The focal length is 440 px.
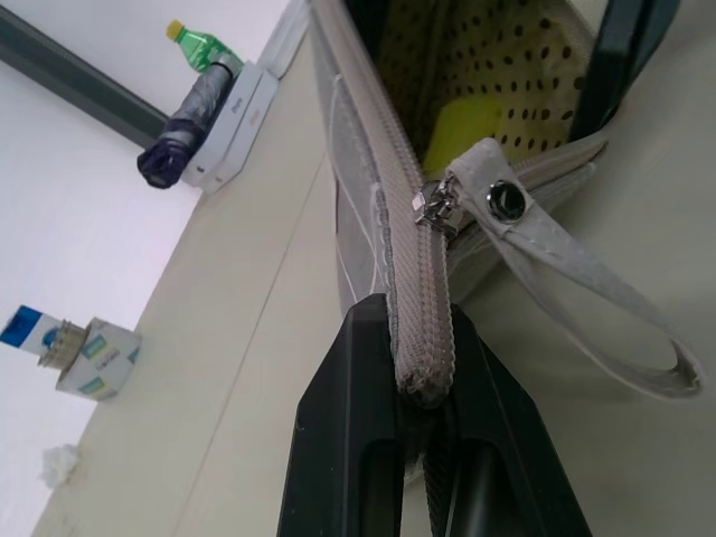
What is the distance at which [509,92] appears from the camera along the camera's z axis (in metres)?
0.154

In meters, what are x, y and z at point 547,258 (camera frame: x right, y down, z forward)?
(0.029, -0.002, 0.068)

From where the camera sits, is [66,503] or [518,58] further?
[66,503]

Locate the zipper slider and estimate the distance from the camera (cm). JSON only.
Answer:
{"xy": [436, 207], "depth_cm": 7.0}

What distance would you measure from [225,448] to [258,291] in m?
0.117

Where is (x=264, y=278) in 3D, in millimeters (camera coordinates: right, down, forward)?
(-72, 6, 342)

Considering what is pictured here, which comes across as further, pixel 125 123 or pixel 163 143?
pixel 125 123

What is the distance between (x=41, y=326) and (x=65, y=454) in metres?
0.152

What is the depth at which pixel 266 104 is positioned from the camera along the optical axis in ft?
2.020

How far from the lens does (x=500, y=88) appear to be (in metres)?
0.160

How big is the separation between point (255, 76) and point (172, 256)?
28.1 cm

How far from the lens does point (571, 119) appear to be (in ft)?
0.433

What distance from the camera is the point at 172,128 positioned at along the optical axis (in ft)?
1.828

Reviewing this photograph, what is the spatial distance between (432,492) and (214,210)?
55.5 centimetres

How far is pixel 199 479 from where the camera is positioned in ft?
0.880

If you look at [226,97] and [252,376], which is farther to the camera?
[226,97]

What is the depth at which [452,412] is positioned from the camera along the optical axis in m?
0.061

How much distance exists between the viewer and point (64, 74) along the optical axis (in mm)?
778
